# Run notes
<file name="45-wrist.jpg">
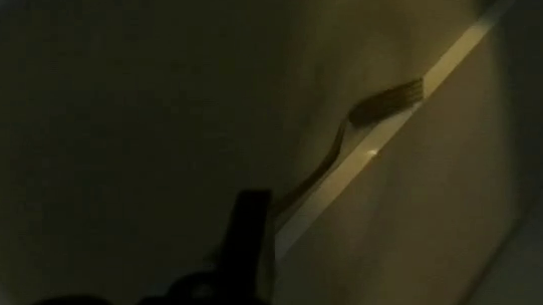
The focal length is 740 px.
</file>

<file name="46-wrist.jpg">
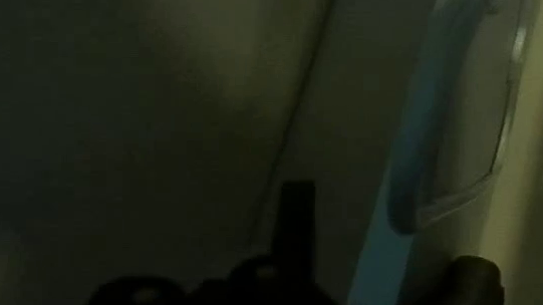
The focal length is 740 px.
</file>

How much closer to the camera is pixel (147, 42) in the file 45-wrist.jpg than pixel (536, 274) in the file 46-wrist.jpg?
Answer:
29.0 cm
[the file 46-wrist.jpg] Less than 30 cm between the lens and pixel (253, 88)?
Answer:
nope
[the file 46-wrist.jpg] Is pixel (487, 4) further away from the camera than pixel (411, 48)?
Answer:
nope
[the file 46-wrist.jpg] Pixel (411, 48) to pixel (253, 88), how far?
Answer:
16.8 cm
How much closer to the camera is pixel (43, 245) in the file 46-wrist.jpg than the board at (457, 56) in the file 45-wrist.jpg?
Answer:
11.1 cm
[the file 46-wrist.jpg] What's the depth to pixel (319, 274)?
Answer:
61.1 cm
